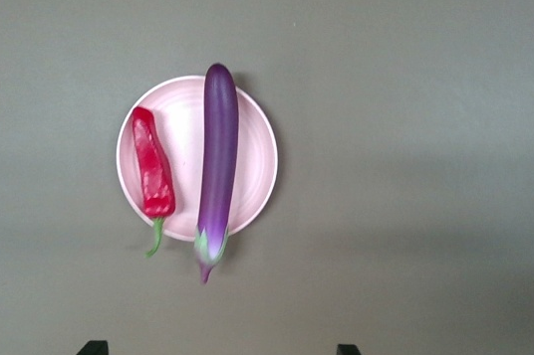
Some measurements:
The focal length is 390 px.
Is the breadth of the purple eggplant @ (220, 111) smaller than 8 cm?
yes
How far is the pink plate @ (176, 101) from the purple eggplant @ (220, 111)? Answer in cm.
9 cm
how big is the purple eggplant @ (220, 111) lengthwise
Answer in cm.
23 cm
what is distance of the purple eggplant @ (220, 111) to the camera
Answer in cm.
41 cm
